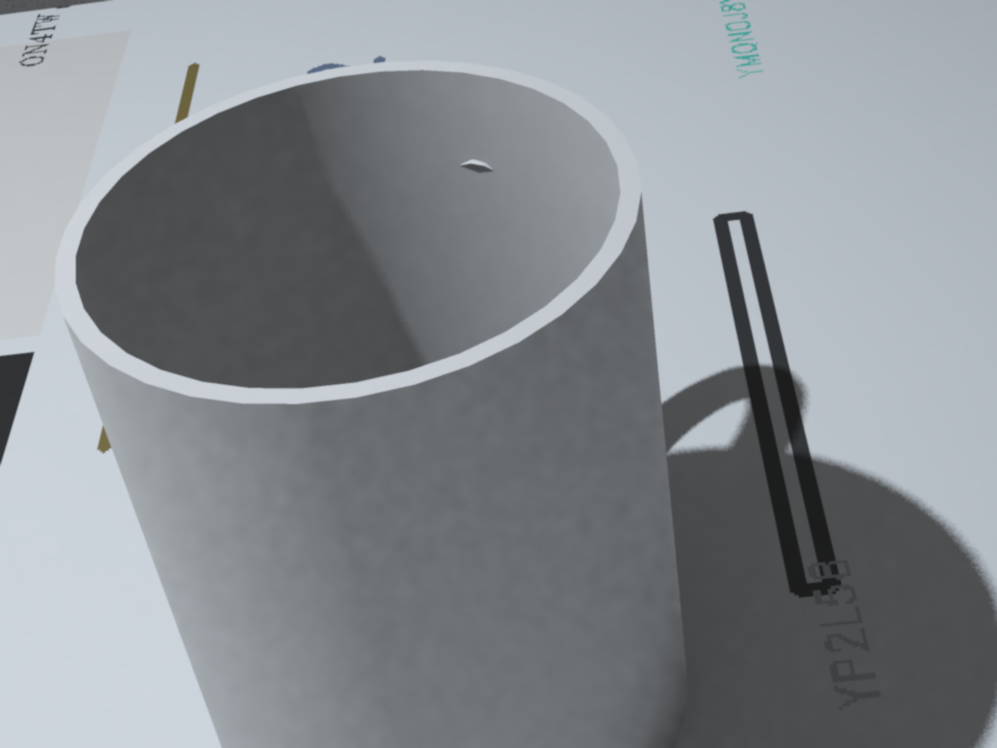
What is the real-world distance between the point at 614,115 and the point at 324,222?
0.186 m

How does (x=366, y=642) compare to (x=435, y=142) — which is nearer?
(x=366, y=642)

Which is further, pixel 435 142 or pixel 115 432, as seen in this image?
pixel 435 142

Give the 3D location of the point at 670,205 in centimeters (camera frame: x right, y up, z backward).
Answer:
(4.3, 4.2, -43.5)

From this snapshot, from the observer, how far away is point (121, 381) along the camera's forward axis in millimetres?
233

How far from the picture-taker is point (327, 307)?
0.312 metres

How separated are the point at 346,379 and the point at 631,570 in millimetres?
80

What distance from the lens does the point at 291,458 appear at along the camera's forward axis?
8.94 inches

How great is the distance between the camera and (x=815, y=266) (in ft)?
1.337

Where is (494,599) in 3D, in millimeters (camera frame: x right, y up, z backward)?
(-1, -32, -248)

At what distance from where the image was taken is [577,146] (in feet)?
0.890

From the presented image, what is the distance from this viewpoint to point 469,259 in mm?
306

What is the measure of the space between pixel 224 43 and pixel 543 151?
0.277m

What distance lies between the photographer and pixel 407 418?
0.224 m

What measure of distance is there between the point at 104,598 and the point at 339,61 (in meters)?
0.216

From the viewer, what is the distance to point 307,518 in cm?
23.4

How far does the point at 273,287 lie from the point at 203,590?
0.067 metres

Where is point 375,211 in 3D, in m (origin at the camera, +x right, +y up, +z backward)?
(-0.021, 0.028, -0.302)

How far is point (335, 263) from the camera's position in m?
0.307

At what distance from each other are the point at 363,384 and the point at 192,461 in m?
0.029

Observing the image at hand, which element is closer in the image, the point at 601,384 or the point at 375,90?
the point at 601,384
